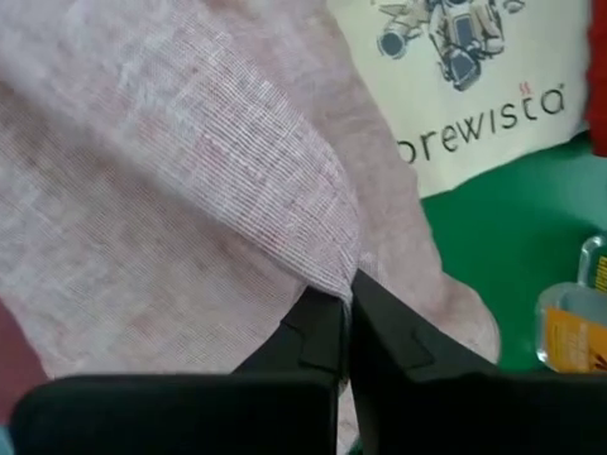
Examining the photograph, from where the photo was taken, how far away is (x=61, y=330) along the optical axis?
0.526ft

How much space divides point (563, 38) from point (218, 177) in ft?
1.135

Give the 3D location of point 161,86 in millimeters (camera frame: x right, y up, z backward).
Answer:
(-37, 36, -105)

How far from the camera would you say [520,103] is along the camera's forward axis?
32.4 centimetres

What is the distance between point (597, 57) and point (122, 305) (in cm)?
37.7

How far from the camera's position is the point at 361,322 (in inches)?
3.17

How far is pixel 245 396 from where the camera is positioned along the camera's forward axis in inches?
1.37

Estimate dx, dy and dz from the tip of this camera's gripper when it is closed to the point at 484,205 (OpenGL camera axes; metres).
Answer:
(0.138, 0.037, -0.225)

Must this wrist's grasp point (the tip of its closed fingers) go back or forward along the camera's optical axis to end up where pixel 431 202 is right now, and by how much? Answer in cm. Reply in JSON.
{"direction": "forward", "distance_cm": 20.6}

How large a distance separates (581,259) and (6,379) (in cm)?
44.2

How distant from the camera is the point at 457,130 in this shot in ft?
1.008

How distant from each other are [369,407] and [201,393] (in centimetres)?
5.1

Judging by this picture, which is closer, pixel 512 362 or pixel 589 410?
pixel 589 410

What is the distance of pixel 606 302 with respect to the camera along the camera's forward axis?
1.123 feet

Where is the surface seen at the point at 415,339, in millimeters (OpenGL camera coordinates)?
(19, -19, -70)

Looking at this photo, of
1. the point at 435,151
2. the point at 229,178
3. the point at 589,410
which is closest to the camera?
the point at 589,410

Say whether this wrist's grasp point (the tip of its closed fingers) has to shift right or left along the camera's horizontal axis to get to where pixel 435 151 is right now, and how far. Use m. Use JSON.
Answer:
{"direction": "right", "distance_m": 0.087}

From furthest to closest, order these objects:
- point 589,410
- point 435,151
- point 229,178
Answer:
1. point 435,151
2. point 229,178
3. point 589,410

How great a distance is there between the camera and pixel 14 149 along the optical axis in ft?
0.476

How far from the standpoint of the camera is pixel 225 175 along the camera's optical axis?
99 millimetres

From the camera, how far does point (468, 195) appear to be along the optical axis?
1.071 ft

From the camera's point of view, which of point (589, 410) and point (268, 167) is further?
point (268, 167)

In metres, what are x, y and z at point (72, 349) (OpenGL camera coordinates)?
(-0.092, -0.049, -0.162)

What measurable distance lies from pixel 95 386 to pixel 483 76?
338 millimetres

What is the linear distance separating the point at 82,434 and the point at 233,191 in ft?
0.223

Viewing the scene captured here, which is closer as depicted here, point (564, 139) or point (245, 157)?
point (245, 157)

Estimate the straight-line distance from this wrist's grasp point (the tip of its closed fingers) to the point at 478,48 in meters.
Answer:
0.273
